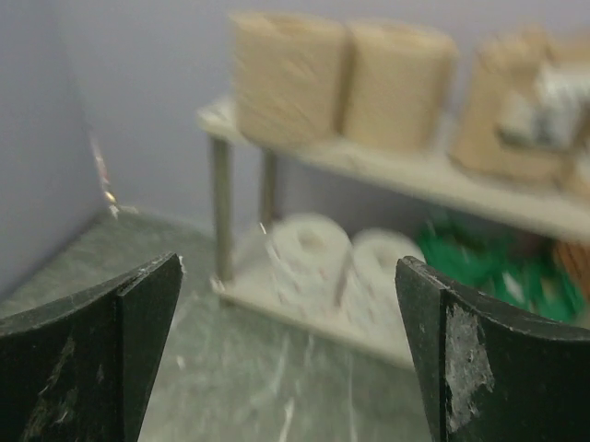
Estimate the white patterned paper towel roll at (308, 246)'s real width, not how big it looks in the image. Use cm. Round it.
around 11cm
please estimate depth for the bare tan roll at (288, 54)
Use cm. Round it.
around 33cm
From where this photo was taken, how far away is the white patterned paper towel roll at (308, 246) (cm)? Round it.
around 52cm
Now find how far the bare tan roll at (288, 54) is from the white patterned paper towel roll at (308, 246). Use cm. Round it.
around 27cm
